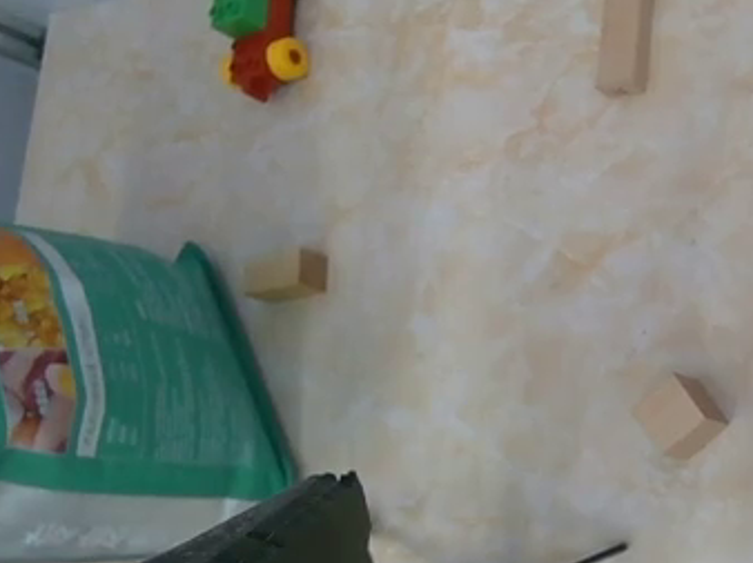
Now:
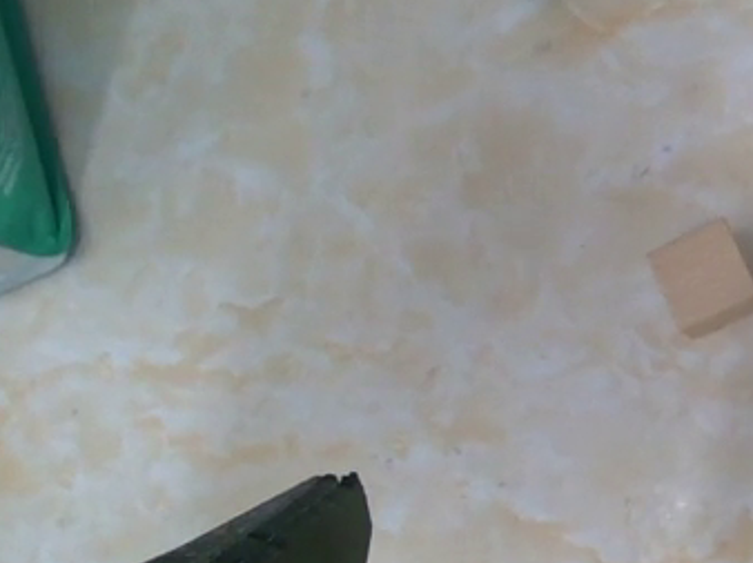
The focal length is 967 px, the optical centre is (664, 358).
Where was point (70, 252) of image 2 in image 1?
hidden
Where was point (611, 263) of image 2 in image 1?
[624, 420]
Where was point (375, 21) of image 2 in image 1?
[452, 296]
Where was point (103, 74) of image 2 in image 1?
[303, 374]
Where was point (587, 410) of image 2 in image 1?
[627, 526]
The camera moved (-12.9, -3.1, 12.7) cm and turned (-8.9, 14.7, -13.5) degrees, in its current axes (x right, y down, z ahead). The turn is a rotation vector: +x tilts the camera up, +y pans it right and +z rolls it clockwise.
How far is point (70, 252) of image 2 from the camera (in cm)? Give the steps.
Match in image 1: hidden, so can't triangulate
Depth by eye ≈ 40.4 cm
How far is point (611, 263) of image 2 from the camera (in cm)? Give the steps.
Match in image 1: (624, 420)
Lens distortion: small
Corrected for the turn = (624, 420) rotated by (8.9, -14.7, 13.5) degrees = (372, 227)
Disparity in x = 372 − 611 = -239 px
Pixels from centre = 372 − 664 = -292 px
Depth = (focal length × move right − pixels from centre × move ahead) ÷ disparity = (967 × (-12.9) − (-292) × 12.7) ÷ (-239) = (-12474.3 − (-3708.4)) ÷ (-239) = -8765.9 ÷ (-239) = 36.7 cm
